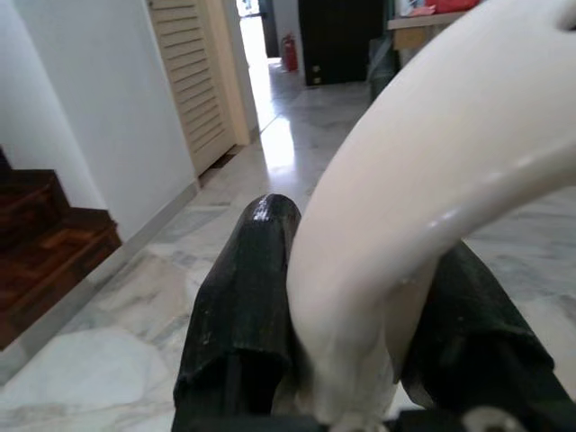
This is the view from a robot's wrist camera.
Pixel [494, 132] is how far from the camera?
approximately 5.7 cm
Tell me the distance between pixel [60, 407] and pixel [490, 198].
approximately 117.9 cm
Along the viewing direction, how far away is pixel [302, 344]?
approximately 6.1 cm
